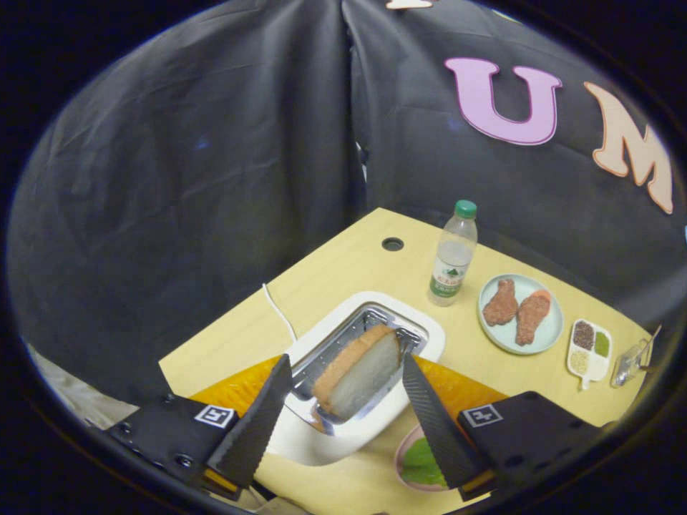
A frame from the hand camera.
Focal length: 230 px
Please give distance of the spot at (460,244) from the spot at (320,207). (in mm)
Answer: Approximately 502 mm.
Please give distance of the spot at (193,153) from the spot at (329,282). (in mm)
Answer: Approximately 472 mm.
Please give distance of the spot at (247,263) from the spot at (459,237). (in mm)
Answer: Approximately 559 mm.
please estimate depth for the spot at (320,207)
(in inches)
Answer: It's about 28.5 in away.
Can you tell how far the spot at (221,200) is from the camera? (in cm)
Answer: It's about 51.9 cm away.
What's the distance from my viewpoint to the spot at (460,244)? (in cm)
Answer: 31.4 cm.
